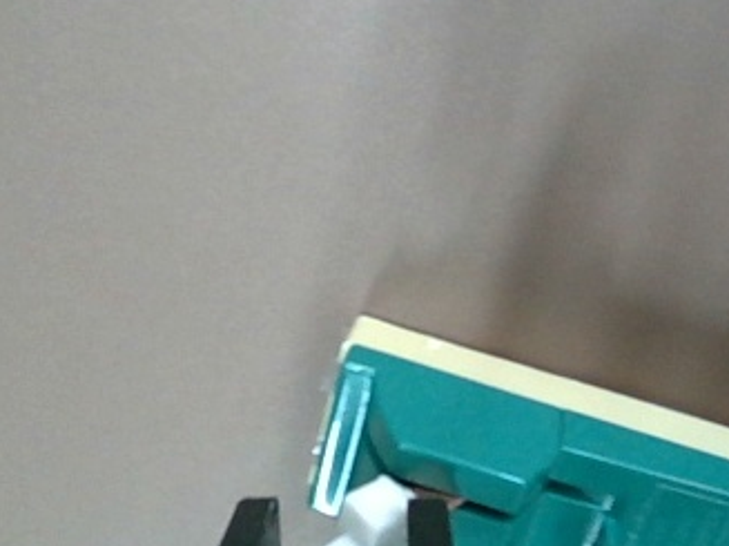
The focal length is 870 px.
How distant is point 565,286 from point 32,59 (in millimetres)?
140

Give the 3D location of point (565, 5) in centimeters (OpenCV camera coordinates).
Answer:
(4.3, -5.7, 18.1)

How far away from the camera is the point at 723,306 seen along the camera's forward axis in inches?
7.72

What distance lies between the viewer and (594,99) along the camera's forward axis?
7.35 inches

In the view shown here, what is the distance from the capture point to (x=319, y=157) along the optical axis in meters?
0.204

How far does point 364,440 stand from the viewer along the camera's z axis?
0.632 feet

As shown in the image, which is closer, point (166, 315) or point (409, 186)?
point (409, 186)

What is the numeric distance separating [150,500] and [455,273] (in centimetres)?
11.4

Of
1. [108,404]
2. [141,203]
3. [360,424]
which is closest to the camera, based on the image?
[360,424]

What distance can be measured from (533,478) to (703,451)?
1.83 inches

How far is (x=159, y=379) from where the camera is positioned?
0.771 ft

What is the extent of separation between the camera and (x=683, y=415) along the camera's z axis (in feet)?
0.672

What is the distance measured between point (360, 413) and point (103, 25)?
0.359 ft

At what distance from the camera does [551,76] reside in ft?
0.613

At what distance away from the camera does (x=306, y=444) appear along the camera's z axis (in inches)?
9.14

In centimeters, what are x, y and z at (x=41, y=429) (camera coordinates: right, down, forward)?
(-9.2, 4.4, 24.9)

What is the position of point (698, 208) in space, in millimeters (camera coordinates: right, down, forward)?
(75, -15, 190)

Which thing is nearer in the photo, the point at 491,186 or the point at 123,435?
the point at 491,186

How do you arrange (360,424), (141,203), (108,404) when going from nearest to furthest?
(360,424)
(141,203)
(108,404)

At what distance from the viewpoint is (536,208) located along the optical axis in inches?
7.78

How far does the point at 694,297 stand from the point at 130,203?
13.9cm

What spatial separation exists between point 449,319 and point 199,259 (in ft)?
0.213

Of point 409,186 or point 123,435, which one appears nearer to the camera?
point 409,186
